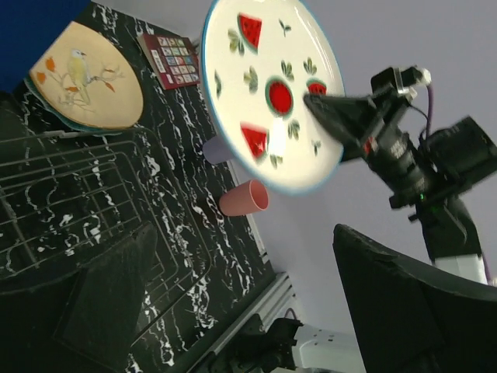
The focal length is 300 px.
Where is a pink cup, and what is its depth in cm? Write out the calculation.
Location: (247, 198)
Opposite edges: (219, 204), (267, 192)
Apparent size = √((267 - 219)² + (204 - 192)²) = 49 px
Real size ≈ 12.1 cm
Distance = focal length · real size / apparent size = 300 · 12.1 / 49 = 74.1 cm
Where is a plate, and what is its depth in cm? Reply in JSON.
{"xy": [83, 77], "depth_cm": 51.0}
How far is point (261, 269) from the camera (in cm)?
81.5
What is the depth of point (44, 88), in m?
0.44
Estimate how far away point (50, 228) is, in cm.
41.8
